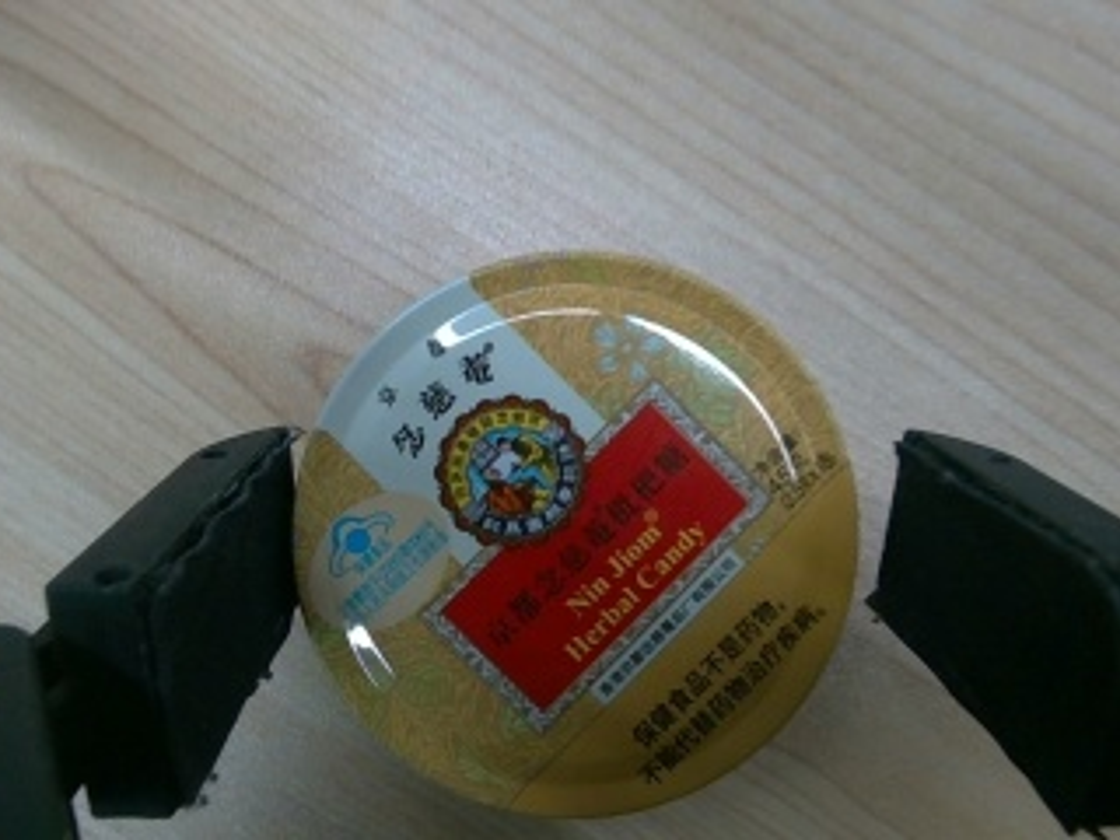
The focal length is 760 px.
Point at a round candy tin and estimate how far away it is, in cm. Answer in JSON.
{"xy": [579, 481], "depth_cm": 9.1}
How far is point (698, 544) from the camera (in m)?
0.091
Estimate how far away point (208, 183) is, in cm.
11.2
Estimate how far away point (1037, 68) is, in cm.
11.8
